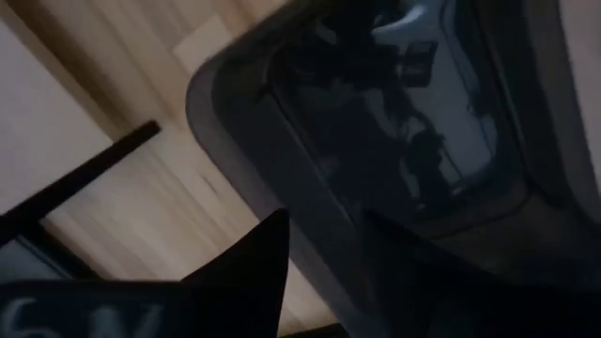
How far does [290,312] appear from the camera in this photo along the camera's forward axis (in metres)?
0.328

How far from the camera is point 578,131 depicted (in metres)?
0.195

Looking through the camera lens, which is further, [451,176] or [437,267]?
[451,176]

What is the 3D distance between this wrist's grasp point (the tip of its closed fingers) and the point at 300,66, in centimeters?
12.8

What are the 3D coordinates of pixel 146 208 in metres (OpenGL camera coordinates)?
(-0.148, -0.035, -0.286)

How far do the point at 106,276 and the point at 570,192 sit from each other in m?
0.446

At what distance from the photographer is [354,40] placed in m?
0.190

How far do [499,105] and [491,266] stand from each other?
0.442ft

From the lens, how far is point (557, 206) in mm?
221

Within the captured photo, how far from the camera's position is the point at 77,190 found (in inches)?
6.69

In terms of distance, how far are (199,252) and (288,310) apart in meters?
0.115

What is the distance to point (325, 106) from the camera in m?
0.210

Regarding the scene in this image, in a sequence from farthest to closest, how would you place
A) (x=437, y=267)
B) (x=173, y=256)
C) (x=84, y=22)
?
(x=173, y=256), (x=84, y=22), (x=437, y=267)

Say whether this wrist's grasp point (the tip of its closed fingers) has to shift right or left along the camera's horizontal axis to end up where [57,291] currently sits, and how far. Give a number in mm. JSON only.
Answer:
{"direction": "left", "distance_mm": 37}

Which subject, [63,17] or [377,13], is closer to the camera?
[377,13]

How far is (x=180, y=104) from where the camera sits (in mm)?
230

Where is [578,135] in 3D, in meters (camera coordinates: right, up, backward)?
(0.180, 0.024, -0.196)

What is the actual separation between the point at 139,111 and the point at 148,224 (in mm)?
117

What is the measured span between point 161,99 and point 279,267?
19.7 centimetres

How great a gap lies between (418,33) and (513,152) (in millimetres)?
106

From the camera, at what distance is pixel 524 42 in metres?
0.176

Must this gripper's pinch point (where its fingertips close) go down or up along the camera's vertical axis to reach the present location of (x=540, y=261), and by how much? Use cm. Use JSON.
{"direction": "down", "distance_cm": 5.2}

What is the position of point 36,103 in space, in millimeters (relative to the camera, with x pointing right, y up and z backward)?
(-171, 44, -193)

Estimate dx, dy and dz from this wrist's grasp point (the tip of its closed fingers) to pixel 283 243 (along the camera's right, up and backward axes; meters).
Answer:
(-0.015, 0.000, 0.027)

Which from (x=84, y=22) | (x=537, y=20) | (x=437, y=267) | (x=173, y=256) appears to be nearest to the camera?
(x=437, y=267)

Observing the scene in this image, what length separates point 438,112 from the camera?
0.203 meters

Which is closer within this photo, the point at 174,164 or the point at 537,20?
the point at 537,20
